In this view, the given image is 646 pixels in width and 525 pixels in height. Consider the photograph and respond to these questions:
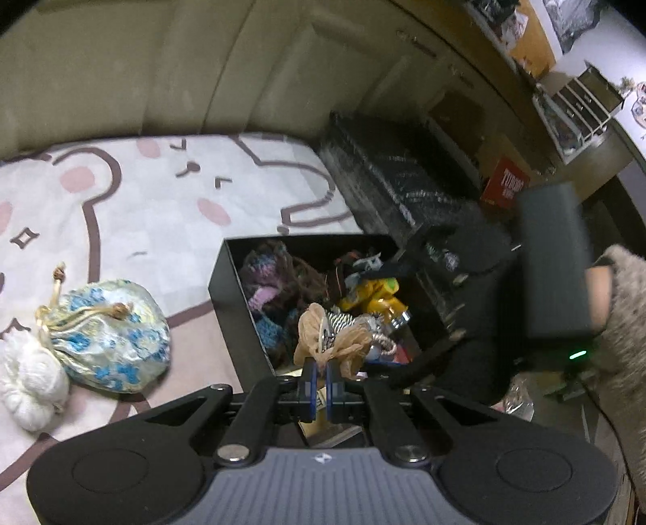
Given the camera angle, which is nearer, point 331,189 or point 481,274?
point 481,274

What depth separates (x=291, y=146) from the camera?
44.3 cm

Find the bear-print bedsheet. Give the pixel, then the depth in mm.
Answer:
(162,210), 278 mm

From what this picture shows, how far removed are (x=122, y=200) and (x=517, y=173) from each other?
73.7 centimetres

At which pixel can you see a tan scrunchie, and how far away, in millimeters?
[335,343], 152 millimeters

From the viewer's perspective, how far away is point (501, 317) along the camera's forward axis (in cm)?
16.1

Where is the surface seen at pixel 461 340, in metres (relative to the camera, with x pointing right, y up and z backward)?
(0.088, -0.030, -0.174)

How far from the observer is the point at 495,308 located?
166 millimetres

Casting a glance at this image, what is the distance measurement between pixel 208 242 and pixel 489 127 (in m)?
0.77

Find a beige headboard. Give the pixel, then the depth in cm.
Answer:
(162,73), 25.1 cm

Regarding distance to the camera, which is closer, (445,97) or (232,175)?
(232,175)

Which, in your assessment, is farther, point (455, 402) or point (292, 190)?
point (292, 190)

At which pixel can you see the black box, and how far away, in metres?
[232, 295], 0.213 metres

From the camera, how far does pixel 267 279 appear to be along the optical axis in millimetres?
220

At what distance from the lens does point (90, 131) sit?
0.844 ft

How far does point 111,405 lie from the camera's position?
172mm

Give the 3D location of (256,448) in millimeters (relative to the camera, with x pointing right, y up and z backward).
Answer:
(-15, -36, -61)

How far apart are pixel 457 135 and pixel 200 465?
2.589 ft

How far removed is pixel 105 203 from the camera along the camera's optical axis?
245 mm

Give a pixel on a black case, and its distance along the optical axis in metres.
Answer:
[404,178], 0.407 metres

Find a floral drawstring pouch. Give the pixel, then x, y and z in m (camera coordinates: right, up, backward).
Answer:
(109, 331), at (-0.146, -0.026, -0.168)

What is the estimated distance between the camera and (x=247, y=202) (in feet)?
1.12

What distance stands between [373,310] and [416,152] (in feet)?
1.11
